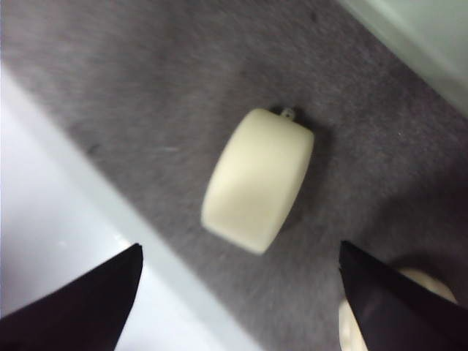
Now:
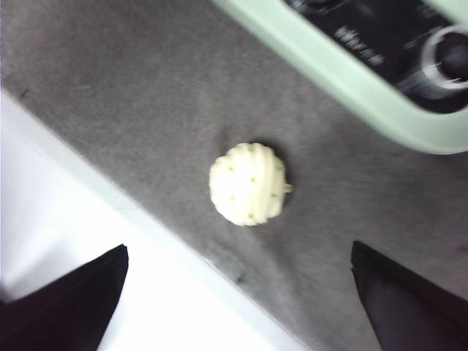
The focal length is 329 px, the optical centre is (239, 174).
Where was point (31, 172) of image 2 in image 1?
[99, 252]
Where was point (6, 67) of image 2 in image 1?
[72, 112]
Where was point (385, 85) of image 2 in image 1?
out of view
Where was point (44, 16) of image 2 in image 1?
[122, 44]
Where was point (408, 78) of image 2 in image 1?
out of view
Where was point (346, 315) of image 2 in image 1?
out of view
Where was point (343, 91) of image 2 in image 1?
out of view
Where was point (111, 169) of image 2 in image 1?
[198, 264]
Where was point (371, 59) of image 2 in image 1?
out of view
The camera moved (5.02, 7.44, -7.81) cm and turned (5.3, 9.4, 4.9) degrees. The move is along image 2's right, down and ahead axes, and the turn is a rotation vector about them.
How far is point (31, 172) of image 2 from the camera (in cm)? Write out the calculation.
In image 1: (99, 252)
Lens distortion: small
With the camera's turn undone = (99, 252) rotated by (-5.3, -9.4, -4.9) degrees = (34, 309)
Disparity in y = 309 − 172 = 137 px
Pixels from centre = 309 − 174 = 135 px
Depth = (focal length × move down − pixels from centre × move ahead) / disparity = (329 × 7.44 − 135 × (-7.81)) / 137 = (2447.76 − (-1054.35)) / 137 = 3502.11 / 137 = 25.6 cm
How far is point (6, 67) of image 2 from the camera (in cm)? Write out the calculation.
In image 1: (72, 112)
Lens distortion: small
With the camera's turn undone = (72, 112) rotated by (-5.3, -9.4, -4.9) degrees = (-4, 156)
Disparity in y = 156 − 67 = 89 px
Pixels from centre = 156 − 174 = -18 px
Depth = (focal length × move down − pixels from centre × move ahead) / disparity = (329 × 7.44 − (-18) × (-7.81)) / 89 = (2447.76 − 140.58) / 89 = 2307.18 / 89 = 25.9 cm
